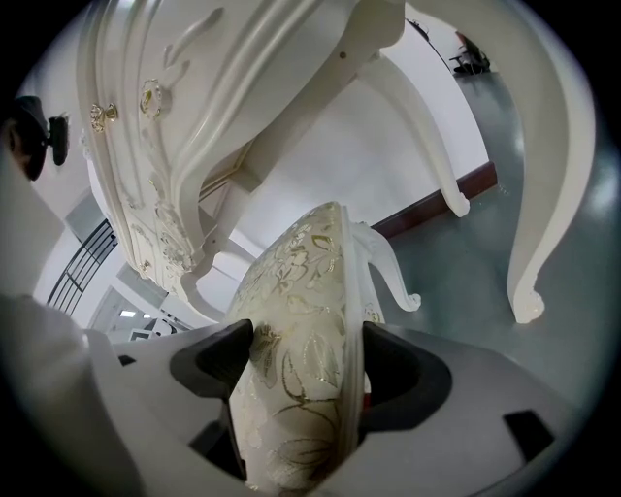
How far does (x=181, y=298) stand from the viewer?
374mm

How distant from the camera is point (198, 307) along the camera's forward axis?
518 millimetres

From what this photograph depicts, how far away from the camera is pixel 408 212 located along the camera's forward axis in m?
0.483

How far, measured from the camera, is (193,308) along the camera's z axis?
1.668 ft

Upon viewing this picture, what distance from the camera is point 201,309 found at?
526mm

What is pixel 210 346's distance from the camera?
0.048 meters

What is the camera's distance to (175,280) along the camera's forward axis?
301mm

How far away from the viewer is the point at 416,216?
479mm

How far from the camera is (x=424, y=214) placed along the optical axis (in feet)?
1.505
